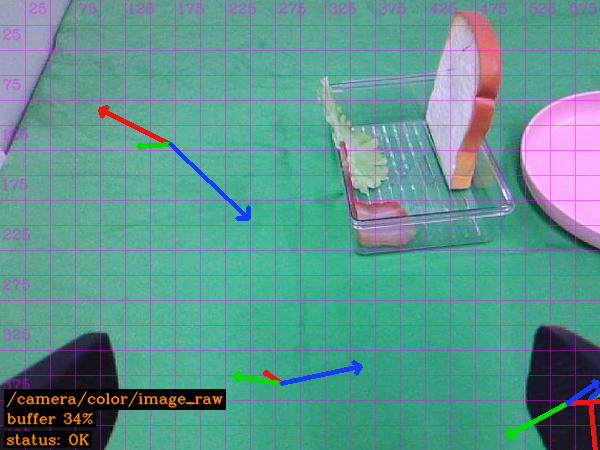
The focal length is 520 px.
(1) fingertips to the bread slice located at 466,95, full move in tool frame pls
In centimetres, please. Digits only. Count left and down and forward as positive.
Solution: [-12.5, -2.3, 34.2]
